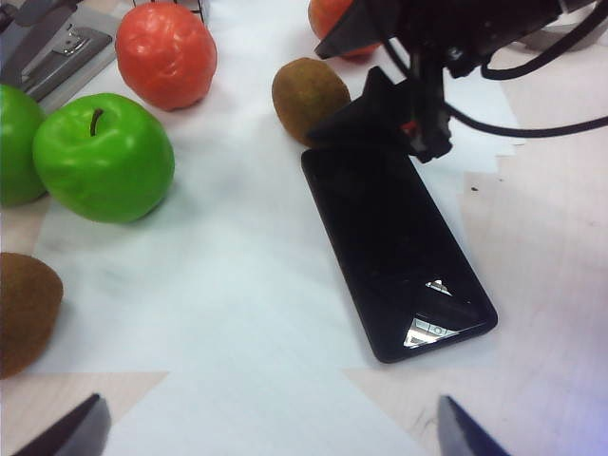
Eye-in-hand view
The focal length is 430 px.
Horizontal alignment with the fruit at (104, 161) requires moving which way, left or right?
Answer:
left
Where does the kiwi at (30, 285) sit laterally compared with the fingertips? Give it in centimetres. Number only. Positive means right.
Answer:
-14.5
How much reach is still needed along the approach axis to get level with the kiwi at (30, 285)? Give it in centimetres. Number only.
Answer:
12.6
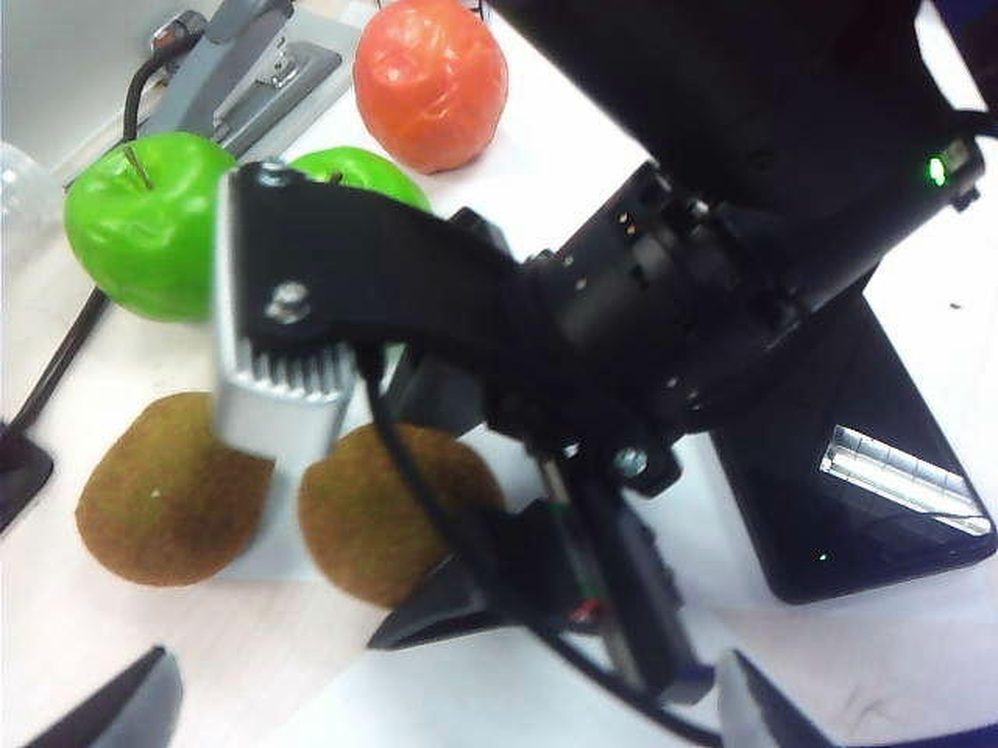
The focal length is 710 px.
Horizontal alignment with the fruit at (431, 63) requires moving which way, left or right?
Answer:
left
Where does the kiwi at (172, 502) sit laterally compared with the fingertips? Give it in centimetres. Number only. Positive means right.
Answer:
-10.5
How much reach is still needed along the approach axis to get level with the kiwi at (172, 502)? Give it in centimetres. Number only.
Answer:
12.1
